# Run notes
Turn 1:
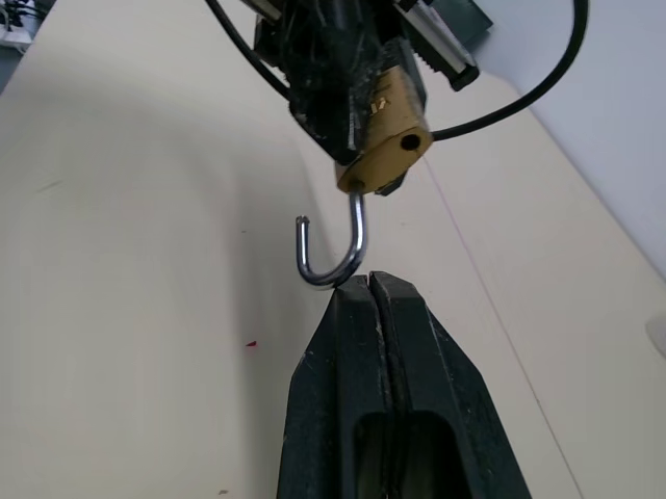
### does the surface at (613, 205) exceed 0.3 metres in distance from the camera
yes

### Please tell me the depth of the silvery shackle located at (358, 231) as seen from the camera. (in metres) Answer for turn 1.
~0.095 metres

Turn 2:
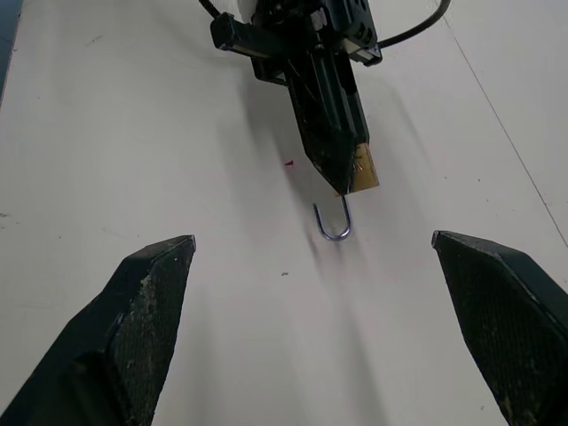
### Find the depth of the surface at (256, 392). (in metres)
~0.169 metres

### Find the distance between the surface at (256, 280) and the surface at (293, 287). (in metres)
~0.021 metres

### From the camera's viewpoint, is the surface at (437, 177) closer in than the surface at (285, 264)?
no

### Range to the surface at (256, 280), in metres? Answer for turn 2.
~0.193 metres

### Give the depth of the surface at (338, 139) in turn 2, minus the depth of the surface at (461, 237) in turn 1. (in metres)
-0.227 metres

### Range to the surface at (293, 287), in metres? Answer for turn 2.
~0.197 metres

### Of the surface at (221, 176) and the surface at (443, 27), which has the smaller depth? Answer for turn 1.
the surface at (443, 27)

